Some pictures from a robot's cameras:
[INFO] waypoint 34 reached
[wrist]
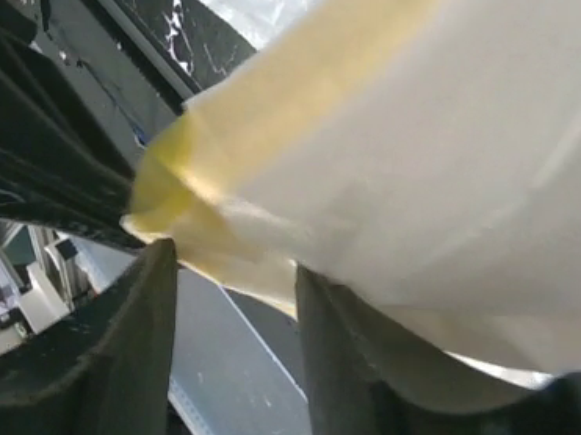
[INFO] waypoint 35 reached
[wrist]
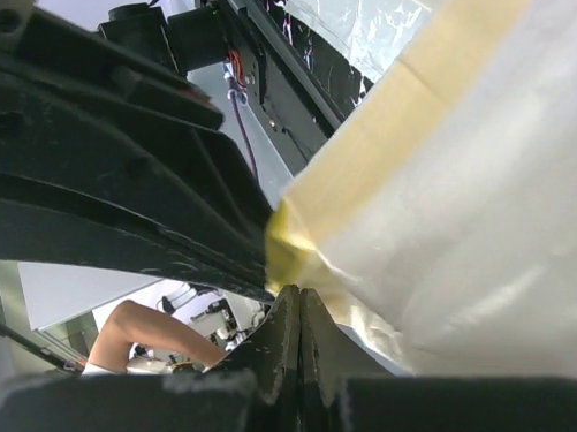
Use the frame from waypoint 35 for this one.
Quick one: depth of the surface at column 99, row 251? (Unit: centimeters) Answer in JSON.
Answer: {"answer_cm": 13.7}
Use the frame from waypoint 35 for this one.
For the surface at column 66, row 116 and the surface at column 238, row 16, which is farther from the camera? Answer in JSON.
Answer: {"answer": "surface at column 238, row 16"}
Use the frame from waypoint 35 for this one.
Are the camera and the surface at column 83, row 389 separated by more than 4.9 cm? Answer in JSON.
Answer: {"answer": false}
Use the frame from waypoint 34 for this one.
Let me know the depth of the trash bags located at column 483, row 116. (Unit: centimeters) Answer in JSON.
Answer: {"answer_cm": 13.2}
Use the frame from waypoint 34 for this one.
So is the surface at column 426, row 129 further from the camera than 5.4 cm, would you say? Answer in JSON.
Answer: {"answer": true}
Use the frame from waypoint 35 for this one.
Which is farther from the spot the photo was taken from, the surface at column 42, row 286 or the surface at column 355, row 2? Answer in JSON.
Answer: {"answer": "surface at column 42, row 286"}
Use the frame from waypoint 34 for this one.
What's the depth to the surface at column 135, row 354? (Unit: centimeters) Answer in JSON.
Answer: {"answer_cm": 9.3}
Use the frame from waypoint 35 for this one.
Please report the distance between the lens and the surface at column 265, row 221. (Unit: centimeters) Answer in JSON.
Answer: {"answer_cm": 17.2}
